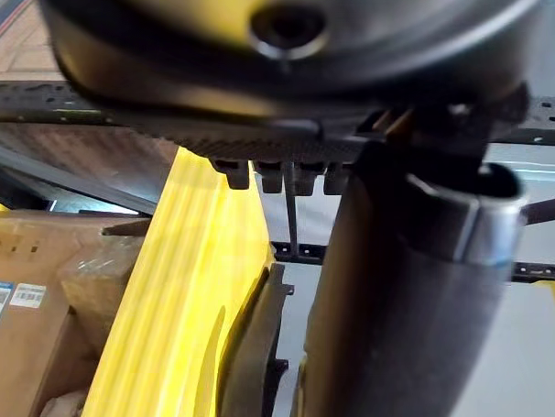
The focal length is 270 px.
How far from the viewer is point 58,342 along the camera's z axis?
338mm

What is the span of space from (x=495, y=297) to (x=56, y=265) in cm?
48.9

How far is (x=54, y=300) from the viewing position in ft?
1.191

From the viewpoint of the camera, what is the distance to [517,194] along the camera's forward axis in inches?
1.72

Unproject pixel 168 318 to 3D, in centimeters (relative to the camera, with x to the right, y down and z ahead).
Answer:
(-7.3, 7.4, 18.4)

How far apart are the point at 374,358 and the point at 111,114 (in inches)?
2.77

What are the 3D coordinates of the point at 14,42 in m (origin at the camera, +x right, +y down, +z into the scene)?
(-0.559, -0.352, 0.615)

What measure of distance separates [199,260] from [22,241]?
0.391 m

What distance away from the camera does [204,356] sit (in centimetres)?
21.4

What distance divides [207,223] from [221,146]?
0.502 feet

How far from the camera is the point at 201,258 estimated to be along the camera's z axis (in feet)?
0.669

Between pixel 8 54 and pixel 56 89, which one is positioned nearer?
pixel 56 89

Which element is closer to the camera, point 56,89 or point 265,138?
point 265,138

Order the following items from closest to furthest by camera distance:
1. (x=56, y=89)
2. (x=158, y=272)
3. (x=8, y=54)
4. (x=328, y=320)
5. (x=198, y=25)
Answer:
(x=198, y=25) → (x=328, y=320) → (x=158, y=272) → (x=56, y=89) → (x=8, y=54)

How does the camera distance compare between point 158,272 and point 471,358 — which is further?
point 158,272

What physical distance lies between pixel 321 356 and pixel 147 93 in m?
0.067

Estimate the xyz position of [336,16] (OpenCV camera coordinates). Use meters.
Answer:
(0.008, -0.027, 0.041)

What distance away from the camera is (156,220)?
0.222 metres

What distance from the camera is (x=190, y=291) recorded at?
7.55 inches

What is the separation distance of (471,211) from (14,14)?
3.351 ft

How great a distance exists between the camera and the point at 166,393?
0.539 feet

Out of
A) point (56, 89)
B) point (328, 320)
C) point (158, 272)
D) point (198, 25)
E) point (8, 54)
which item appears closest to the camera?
point (198, 25)

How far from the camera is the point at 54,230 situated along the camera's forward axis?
423mm
